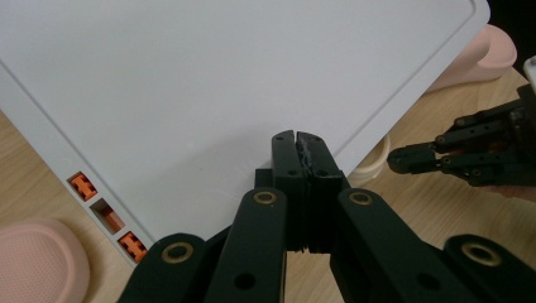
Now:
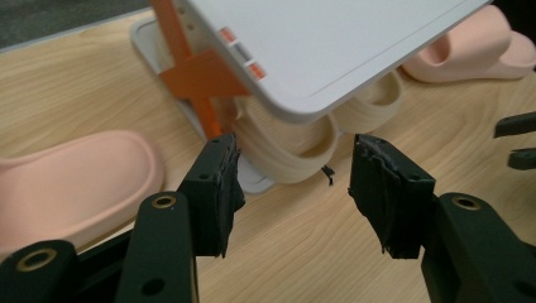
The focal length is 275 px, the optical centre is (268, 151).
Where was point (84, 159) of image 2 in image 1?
out of view
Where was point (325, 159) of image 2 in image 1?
hidden
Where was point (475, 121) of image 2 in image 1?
hidden
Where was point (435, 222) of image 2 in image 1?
on the gripper
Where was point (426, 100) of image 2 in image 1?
[401, 117]
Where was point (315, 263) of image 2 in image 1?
out of view
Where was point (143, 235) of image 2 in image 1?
on the gripper
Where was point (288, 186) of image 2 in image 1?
hidden
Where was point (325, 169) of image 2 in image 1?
hidden
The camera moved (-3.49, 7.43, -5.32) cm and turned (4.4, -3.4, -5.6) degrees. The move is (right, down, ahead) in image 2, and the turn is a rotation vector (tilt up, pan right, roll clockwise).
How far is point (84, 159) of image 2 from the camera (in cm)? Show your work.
In image 1: out of view, so can't triangulate
Depth ≈ 24.6 cm
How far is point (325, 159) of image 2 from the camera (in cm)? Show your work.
In image 1: hidden, so can't triangulate
Depth ≈ 26.6 cm
